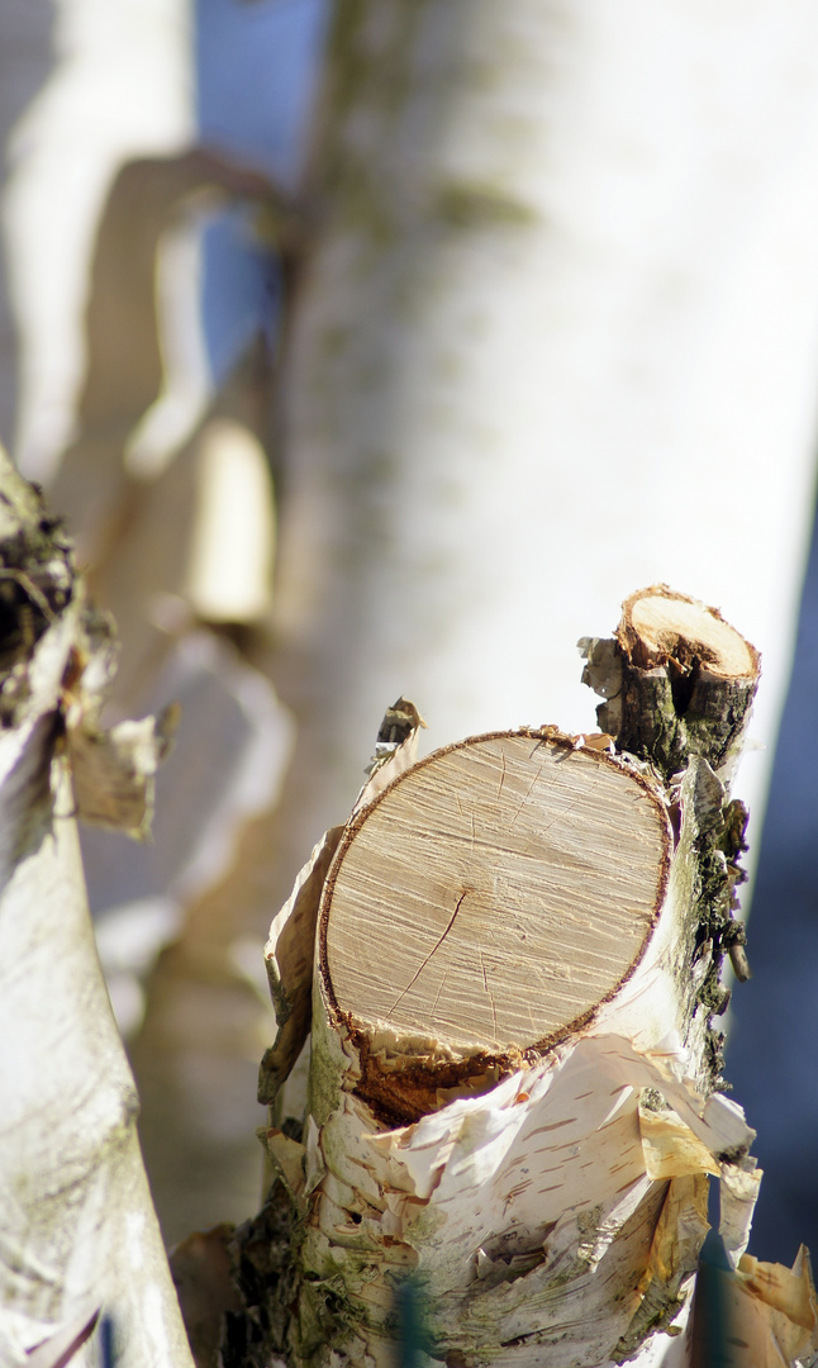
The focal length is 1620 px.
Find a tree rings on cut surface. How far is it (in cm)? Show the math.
Location: (493, 894)
Opposite edges: (331, 1002), (651, 788)
Span in pixels = √((651 - 331)² + (1002 - 788)²) = 385 px
Physical span ≈ 8.0 cm
Distance = focal length × physical span / span in pixels = 1620 × 8.0 / 385 = 33.7 cm
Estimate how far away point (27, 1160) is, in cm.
33.2
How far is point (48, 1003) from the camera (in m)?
0.337
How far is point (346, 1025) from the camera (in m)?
0.329
